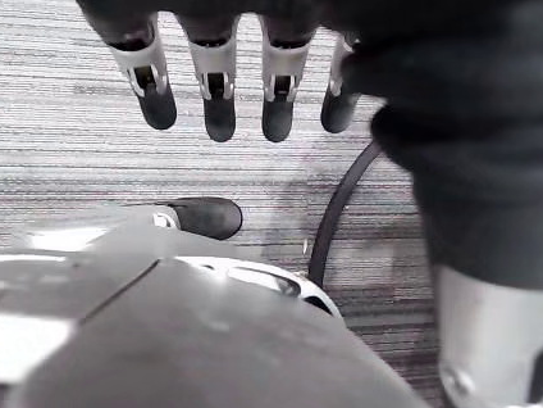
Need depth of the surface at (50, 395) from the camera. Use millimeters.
69 millimeters

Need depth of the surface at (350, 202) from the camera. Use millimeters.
640 millimeters

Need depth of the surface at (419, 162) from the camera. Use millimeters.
66 millimeters

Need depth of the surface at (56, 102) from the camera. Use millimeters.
573 millimeters

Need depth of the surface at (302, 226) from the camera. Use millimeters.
619 millimeters

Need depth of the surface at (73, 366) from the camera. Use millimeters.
78 millimeters

